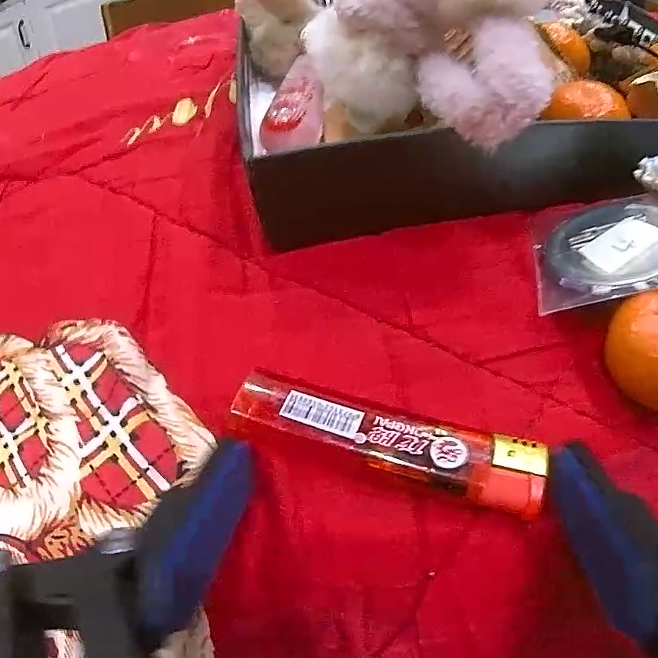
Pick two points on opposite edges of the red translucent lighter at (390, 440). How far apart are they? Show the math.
Actual size ~ 1.5 cm
Edge pixels: (382, 469), (399, 411)
Size in pixels = sqrt((399 - 382)**2 + (469 - 411)**2) = 60 px
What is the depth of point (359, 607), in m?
0.09
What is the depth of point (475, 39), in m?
0.13
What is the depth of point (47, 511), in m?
0.10
